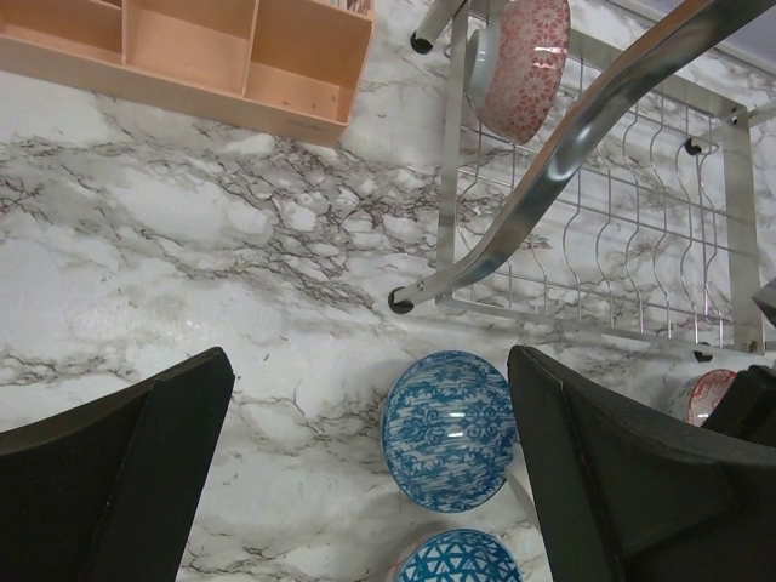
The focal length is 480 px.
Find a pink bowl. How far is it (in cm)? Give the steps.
Location: (515, 57)
Edges: (467, 68), (562, 73)
Apparent size = sqrt((562 - 467)^2 + (73 - 68)^2) = 95 px
Physical size ≈ 7.3 cm
Distance from the camera = focal length * physical size / apparent size = 480 * 7.3 / 95 = 36.9 cm
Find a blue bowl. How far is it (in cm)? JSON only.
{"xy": [449, 418], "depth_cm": 40.6}
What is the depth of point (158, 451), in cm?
10.6
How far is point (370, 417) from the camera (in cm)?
39.3
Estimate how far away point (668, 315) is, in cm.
52.6
